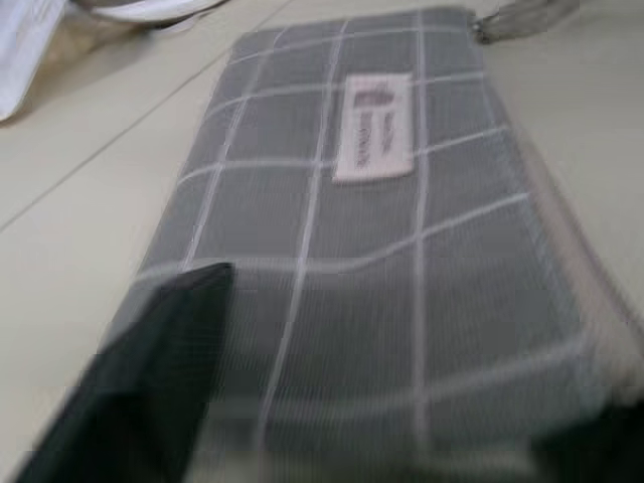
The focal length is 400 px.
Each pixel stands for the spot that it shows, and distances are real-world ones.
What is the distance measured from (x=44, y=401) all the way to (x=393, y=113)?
0.134m

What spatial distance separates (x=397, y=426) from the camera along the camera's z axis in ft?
0.238

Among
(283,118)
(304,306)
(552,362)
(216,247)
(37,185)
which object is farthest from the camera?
(37,185)

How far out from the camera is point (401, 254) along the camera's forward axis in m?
0.097

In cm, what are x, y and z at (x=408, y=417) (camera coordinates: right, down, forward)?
(1.6, 3.2, 7.3)

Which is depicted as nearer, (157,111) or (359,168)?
(359,168)

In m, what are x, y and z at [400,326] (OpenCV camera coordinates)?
(0.017, 0.018, 0.084)

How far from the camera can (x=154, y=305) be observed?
7.4cm

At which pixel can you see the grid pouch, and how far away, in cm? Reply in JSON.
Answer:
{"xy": [373, 251], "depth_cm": 10.1}

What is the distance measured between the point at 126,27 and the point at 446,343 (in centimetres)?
42.3

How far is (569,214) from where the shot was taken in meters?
0.093

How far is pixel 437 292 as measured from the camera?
0.086m

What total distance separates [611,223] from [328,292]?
0.066m

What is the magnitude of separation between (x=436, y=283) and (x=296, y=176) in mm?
57

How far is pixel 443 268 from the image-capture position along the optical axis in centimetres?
9.0

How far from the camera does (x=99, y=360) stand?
0.068 meters

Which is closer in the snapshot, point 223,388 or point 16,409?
point 223,388

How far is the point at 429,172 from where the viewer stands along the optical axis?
0.371 feet
